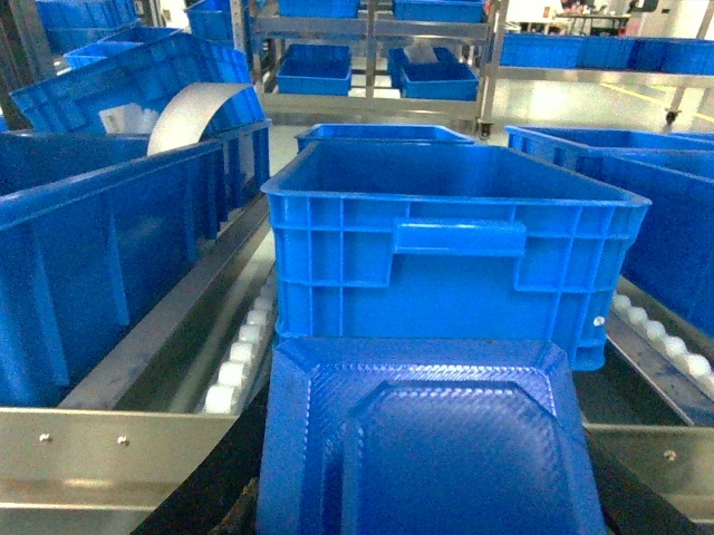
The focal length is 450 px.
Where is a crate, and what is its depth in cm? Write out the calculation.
Location: (370, 236)
Edges: (273, 229), (619, 267)
Size in pixels = sqrt((619 - 273)^2 + (267 - 229)^2) = 348 px
Actual size: about 29.7 cm
Distance = focal length * actual size / size in pixels = 450 * 29.7 / 348 = 38.4 cm
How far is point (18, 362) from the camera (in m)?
0.323
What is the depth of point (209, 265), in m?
0.610
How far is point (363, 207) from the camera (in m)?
0.355
